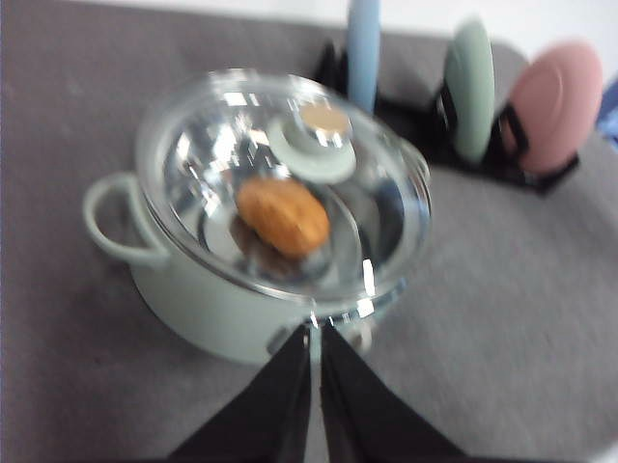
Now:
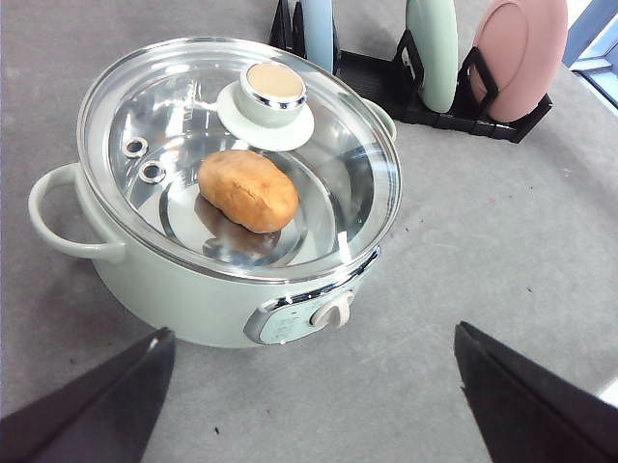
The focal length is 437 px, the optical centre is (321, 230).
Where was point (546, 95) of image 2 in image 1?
[575, 154]
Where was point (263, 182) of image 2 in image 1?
[299, 209]
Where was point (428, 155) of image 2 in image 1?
[454, 198]
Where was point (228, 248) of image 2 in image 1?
[256, 267]
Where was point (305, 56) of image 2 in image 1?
[347, 96]
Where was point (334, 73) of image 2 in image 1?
[375, 115]
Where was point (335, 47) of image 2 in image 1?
[377, 92]
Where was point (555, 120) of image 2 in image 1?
[583, 178]
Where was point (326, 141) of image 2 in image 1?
[361, 178]
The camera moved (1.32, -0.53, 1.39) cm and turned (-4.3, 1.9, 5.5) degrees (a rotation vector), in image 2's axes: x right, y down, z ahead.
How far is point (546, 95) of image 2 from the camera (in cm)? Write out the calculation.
In image 1: (575, 154)
Lens distortion: small
With the camera's turn undone = (575, 154) rotated by (4.3, -1.9, -5.5) degrees = (550, 98)
Disparity in x = 550 - 546 = 4 px, too small to triangulate
Depth by eye: about 64.2 cm
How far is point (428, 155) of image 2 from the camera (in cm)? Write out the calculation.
In image 1: (454, 198)
Lens distortion: small
With the camera's turn undone = (454, 198) rotated by (4.3, -1.9, -5.5) degrees = (434, 153)
Disparity in x = 434 - 428 = 6 px, too small to triangulate
Depth by eye: about 62.7 cm
